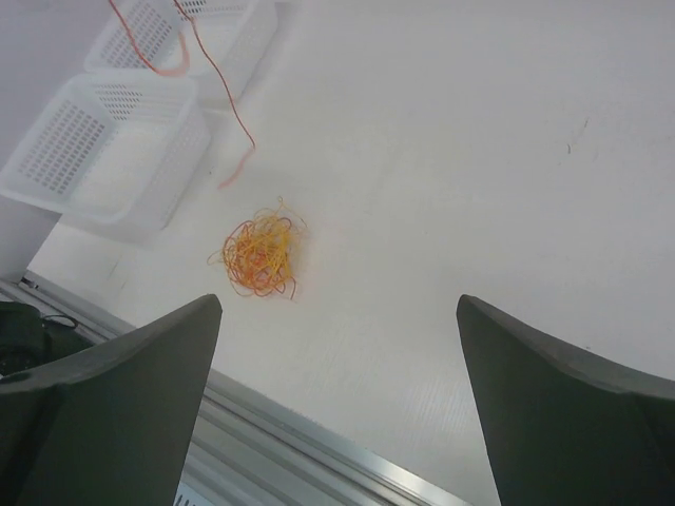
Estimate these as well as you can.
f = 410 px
### If I'm looking through this camera, how far away is the point at <363, 169> (centimeters)? Leave out the unit.
58.5

### Depth of the point at <452, 83> from the viewer (centimeters)? Leave out the unit.
59.7

### the point at <545, 43> further than 100 cm from cam
(Y/N)
N

### Give the depth of the point at <33, 231> relative to the camera. [centimeters] Leave out the unit.
79.5

### From the camera, how far is the point at <26, 117> (centimeters)? Leave out the unit.
74.6

### Compute the depth of the point at <78, 201> in camera coordinates. [centimeters] Leave out the unit.
77.3

### Depth of the point at <637, 254> from the viewer (centimeters)? Leave out the unit.
42.8

